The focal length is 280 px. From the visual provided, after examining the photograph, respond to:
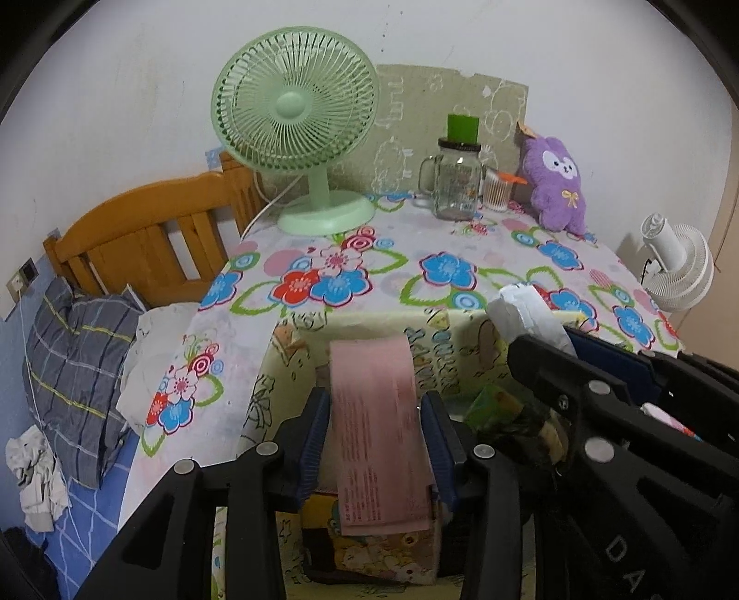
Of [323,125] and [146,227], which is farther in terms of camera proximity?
[146,227]

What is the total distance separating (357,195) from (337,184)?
3.47 inches

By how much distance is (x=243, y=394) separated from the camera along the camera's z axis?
0.758ft

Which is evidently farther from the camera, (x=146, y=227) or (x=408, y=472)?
(x=146, y=227)

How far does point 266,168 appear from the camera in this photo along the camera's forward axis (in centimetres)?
32.4

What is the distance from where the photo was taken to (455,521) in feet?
0.417

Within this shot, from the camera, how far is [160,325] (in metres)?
0.439

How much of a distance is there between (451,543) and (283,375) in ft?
0.435

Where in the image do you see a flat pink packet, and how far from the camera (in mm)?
[384,429], 111 mm

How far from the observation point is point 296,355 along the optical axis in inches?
6.15

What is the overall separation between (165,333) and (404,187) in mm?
554

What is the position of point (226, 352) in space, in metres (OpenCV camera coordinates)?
(-0.151, 0.030, 0.266)

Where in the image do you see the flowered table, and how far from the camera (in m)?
(462,240), 0.409 m

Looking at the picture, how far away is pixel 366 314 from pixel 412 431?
0.069 m

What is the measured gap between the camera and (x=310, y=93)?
243mm

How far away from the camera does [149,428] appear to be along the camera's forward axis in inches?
7.73

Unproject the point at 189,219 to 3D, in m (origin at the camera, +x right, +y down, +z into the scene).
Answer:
(-0.430, -0.244, 0.536)

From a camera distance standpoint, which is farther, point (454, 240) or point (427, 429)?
point (454, 240)

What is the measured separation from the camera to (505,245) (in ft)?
1.316
